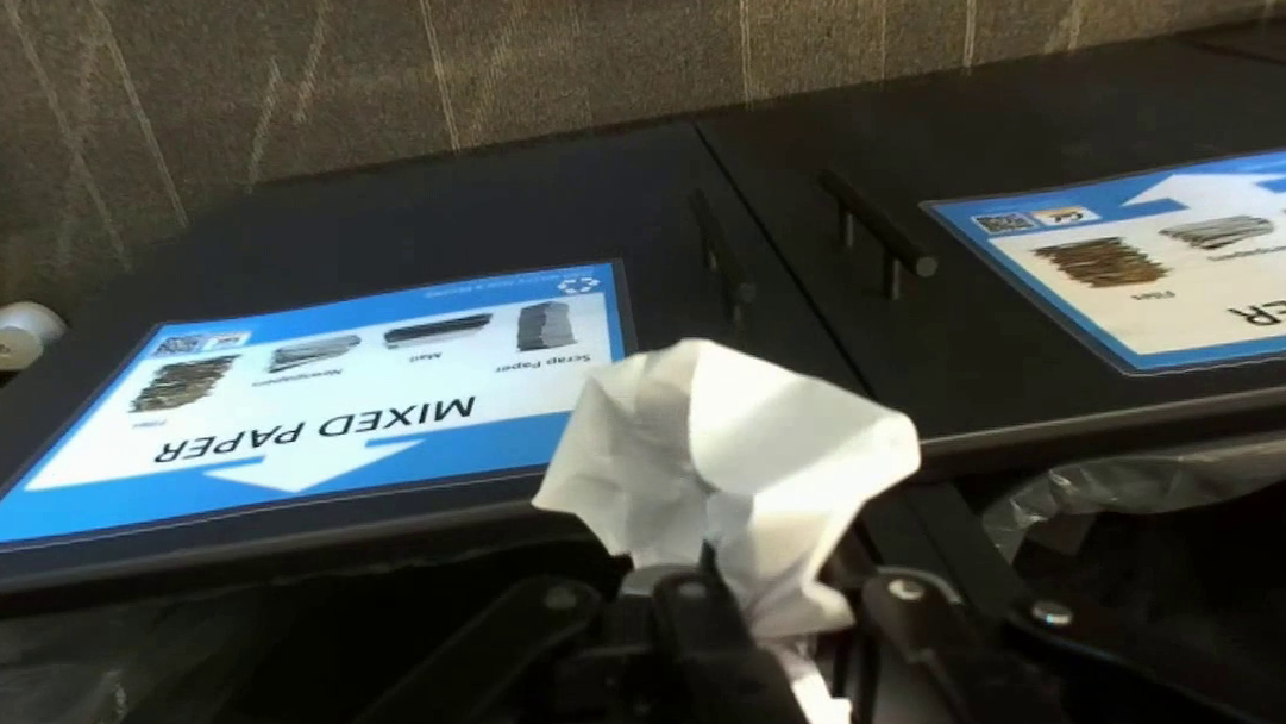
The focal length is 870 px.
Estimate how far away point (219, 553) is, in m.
0.332
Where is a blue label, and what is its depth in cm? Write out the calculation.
Position in the image: (384, 392)
Edges: (53, 442), (623, 357)
Size in the image = √((623 - 53)² + (442 - 357)²) = 576 px
Physical size ≈ 27.9 cm
Distance = focal length · physical size / size in the image = 870 · 27.9 / 576 = 42.1 cm
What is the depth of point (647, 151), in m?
0.765
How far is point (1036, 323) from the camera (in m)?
0.392
